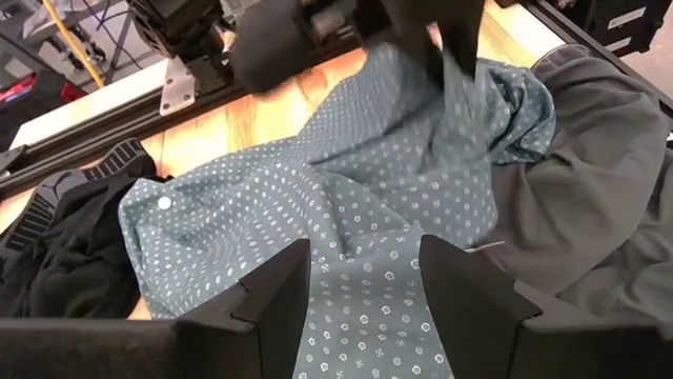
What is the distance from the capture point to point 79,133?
477 mm

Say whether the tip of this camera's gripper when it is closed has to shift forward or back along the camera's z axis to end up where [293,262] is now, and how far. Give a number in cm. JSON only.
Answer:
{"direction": "back", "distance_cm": 2.8}

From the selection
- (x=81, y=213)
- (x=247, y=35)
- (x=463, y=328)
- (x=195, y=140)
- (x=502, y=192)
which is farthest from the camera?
(x=195, y=140)

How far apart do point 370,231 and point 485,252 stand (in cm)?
8.5

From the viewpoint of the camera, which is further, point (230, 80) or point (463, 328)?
point (230, 80)

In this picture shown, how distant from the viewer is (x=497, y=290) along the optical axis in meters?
0.068

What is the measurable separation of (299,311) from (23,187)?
562 mm

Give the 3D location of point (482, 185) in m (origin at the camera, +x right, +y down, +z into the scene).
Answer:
(0.084, -0.004, 0.201)

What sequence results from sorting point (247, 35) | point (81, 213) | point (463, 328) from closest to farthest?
point (463, 328), point (247, 35), point (81, 213)

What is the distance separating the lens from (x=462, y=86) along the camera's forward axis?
0.192 meters

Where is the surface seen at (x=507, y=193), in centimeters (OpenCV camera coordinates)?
(12.1, 0.1, 24.3)

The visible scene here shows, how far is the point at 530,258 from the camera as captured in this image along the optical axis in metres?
0.214

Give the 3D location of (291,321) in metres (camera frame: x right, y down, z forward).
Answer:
(-0.011, 0.029, 0.077)

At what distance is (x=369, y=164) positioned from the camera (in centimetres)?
22.2

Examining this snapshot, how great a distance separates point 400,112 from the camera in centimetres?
21.8

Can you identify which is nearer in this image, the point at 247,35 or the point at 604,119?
the point at 247,35

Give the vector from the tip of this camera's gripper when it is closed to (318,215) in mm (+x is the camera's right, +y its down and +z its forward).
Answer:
(-23, -5, 95)

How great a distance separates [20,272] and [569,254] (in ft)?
1.602

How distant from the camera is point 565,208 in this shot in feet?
0.703

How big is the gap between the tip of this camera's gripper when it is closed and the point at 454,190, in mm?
107

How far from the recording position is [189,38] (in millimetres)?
367

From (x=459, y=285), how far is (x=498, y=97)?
202 mm

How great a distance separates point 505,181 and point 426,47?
0.125 meters

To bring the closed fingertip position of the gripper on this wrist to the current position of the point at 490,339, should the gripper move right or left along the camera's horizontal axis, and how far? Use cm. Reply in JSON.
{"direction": "right", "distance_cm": 2.0}

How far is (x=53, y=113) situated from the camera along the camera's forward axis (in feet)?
1.869

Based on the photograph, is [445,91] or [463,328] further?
[445,91]

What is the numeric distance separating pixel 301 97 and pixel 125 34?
268.2 cm
